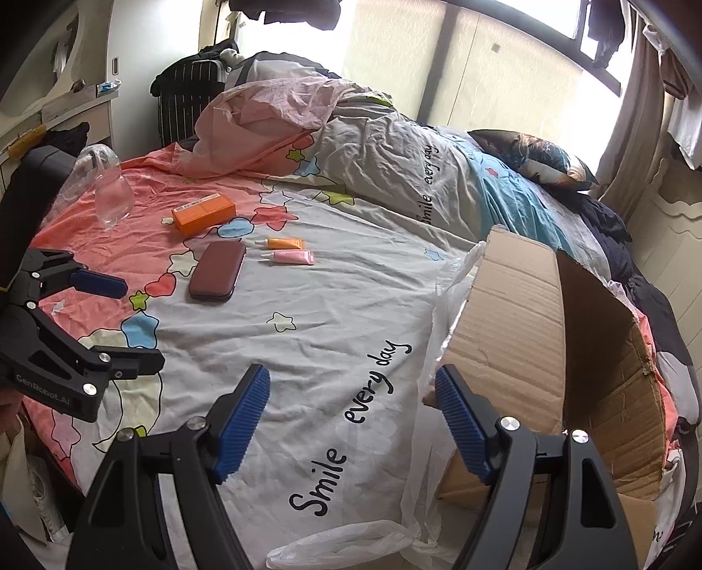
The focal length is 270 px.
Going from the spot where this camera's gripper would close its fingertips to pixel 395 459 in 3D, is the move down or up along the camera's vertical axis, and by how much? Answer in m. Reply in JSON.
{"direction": "down", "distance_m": 0.112}

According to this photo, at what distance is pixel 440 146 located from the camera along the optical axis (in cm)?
51.8

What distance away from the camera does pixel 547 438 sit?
6.3cm

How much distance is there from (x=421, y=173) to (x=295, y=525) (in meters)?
0.581

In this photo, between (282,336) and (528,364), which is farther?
(282,336)

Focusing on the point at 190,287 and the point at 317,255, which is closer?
the point at 190,287

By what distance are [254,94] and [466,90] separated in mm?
1035

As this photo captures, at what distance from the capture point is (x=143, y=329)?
0.254 metres

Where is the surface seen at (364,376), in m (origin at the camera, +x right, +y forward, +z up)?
(0.013, 0.265, -0.077)

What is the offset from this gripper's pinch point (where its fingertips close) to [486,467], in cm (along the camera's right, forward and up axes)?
(3.8, -6.9, -1.2)

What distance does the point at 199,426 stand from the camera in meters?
0.068

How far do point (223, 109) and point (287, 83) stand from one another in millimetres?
157

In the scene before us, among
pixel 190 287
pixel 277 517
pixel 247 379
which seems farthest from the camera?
pixel 190 287

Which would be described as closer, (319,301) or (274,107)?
(319,301)

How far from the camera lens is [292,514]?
0.172m

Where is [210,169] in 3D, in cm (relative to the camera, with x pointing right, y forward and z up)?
(-31.6, 49.5, 29.2)

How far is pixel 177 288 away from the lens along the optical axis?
0.303 m

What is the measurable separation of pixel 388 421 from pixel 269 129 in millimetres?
596

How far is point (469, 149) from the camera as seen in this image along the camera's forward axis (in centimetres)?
57.9

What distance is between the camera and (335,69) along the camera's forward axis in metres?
0.972

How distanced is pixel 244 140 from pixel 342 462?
2.002 ft

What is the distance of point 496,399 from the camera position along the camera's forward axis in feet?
0.346

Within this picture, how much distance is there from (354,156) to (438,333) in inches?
15.72

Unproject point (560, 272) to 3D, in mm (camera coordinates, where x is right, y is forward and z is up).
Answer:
(240, 242, 31)

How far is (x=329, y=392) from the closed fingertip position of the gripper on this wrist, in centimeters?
13.3

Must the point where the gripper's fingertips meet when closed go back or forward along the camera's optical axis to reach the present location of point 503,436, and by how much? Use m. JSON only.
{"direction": "back", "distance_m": 0.064}

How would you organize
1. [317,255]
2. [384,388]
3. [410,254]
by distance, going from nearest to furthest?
1. [384,388]
2. [317,255]
3. [410,254]
